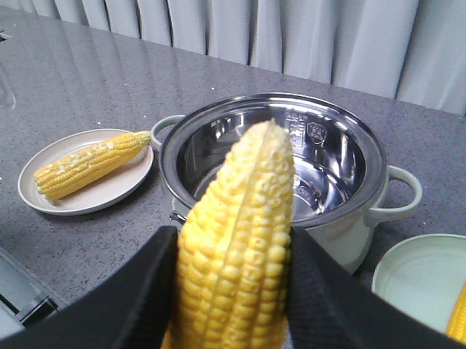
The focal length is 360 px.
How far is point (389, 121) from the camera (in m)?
0.638
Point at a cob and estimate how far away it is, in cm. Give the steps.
Position in the image: (76, 170)
Edge pixels: (87, 147), (101, 176)
Apparent size = √((101 - 87)² + (176 - 147)²) = 32 px
Real size ≈ 4.8 cm
Distance from the camera = focal length × real size / apparent size = 360 × 4.8 / 32 = 54.0 cm
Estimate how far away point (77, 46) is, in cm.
102.7
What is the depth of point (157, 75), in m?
0.853
